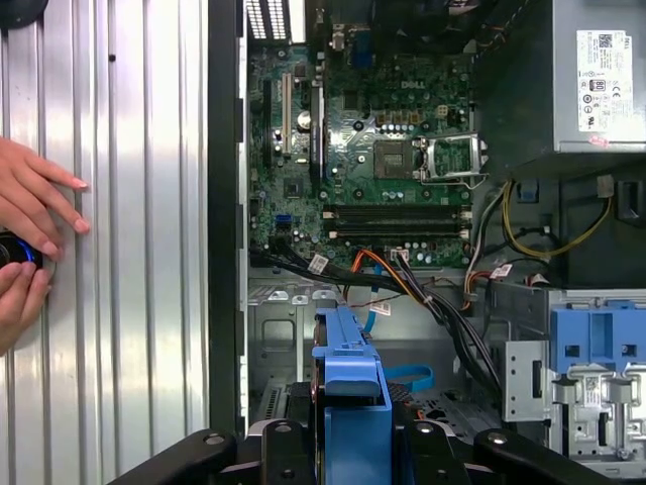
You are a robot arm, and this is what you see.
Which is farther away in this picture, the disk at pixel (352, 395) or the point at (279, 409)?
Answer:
In terms of distance to the camera, between the disk at pixel (352, 395) and the point at (279, 409) the larger belongs to the point at (279, 409).
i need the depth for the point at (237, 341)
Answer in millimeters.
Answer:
The point at (237, 341) lies at roughly 287 mm from the camera.
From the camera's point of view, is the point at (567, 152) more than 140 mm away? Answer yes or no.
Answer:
yes
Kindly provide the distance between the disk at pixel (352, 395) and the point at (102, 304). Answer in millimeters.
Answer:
In the real scene, the disk at pixel (352, 395) and the point at (102, 304) are separated by 421 mm, point to point.
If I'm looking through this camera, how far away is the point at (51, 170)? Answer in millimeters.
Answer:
The estimated depth of the point at (51, 170) from the camera is 442 mm.
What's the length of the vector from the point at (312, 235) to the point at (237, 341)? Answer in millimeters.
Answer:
The 3D distance between the point at (312, 235) and the point at (237, 341) comes to 180 mm.
